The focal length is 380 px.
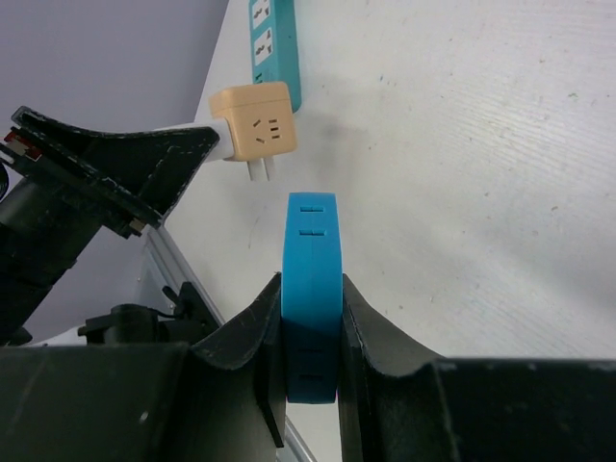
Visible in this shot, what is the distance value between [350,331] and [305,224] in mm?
47

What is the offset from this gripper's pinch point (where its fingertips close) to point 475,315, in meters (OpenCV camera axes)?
(0.114, 0.037, 0.116)

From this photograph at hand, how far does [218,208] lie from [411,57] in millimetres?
335

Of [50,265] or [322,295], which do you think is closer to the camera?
[322,295]

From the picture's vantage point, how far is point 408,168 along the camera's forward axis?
1.032ft

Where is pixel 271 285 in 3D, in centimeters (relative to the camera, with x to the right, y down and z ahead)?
(-1.5, 1.6, 12.7)

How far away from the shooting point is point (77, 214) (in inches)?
9.60

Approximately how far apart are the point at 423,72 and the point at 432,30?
0.112ft

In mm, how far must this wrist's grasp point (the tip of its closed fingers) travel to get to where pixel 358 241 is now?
204

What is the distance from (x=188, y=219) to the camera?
61.7 centimetres

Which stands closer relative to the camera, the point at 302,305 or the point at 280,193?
the point at 302,305

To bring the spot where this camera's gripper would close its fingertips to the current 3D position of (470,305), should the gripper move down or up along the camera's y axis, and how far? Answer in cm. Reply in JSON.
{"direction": "down", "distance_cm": 3.1}

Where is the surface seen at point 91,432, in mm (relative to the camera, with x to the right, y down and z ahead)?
(-18, 15, 29)

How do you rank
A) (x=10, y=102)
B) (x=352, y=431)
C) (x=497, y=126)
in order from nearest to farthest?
1. (x=352, y=431)
2. (x=497, y=126)
3. (x=10, y=102)

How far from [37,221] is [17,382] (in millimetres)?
252

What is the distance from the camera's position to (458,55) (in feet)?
0.94

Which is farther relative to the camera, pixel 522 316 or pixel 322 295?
pixel 522 316

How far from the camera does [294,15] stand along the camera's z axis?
0.44 m

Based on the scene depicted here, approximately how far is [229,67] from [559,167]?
465 millimetres

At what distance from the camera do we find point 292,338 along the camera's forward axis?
10.9 cm

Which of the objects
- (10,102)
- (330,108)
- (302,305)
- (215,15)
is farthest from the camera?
(215,15)

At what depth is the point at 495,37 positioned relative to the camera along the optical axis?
0.27m

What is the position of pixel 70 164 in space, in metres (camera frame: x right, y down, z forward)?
(-0.149, -0.044, 0.227)

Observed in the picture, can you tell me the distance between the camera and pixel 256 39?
1.453ft

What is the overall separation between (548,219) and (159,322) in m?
0.45

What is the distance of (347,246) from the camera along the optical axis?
358 millimetres

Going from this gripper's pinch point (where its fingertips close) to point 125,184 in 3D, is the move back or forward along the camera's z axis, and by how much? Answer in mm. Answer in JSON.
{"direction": "forward", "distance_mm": 98}
